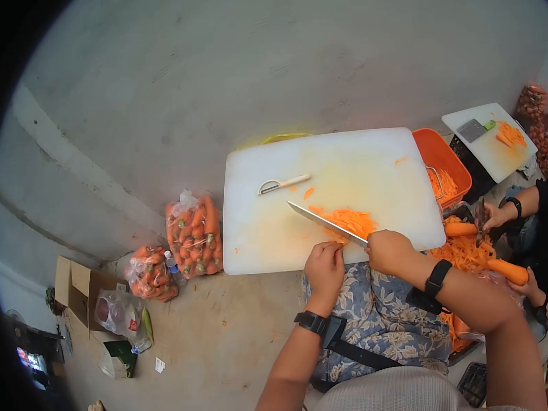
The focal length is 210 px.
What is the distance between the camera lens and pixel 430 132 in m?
0.620

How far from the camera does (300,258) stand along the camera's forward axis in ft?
1.504

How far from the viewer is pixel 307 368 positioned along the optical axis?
30.7 centimetres

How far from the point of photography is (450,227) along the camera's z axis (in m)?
0.521

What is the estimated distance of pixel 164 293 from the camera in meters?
0.836

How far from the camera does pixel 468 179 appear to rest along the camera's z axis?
0.488 metres

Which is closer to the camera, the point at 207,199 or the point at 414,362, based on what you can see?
the point at 414,362

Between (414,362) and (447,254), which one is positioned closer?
(414,362)

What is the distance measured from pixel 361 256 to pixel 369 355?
8.78 inches

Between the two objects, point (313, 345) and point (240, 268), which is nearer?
point (313, 345)

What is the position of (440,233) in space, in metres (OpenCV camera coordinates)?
(0.392, 0.062, 0.383)

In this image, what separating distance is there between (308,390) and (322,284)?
0.277 metres

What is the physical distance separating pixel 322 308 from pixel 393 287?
0.177 metres

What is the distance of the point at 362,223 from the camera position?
0.433m

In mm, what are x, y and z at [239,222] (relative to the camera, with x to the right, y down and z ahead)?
(-88, 41, 531)

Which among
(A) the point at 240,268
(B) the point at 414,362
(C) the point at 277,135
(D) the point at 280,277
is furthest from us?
(D) the point at 280,277

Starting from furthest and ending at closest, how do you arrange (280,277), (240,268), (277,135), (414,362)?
(280,277), (277,135), (240,268), (414,362)

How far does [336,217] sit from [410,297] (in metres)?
0.244

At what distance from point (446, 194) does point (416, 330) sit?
0.548m

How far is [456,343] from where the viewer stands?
36.6cm

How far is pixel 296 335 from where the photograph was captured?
347 millimetres

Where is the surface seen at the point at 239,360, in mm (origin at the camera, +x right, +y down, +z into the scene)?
(-187, 686, 753)

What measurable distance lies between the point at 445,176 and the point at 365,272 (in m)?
0.555
